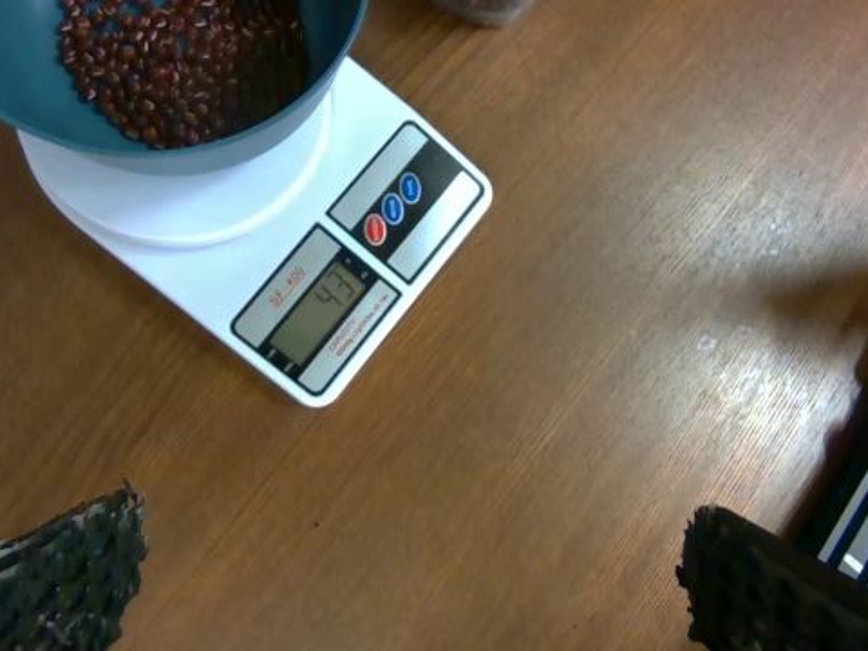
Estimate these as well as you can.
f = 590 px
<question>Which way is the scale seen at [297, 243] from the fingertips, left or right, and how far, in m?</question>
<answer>I'd say 0.062m to the left.</answer>
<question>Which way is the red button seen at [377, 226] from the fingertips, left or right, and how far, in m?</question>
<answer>I'd say 0.024m to the left.</answer>
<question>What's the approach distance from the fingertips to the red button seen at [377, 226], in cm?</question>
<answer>22.0cm forward.</answer>
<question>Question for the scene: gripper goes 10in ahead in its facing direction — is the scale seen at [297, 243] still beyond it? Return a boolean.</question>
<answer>false</answer>
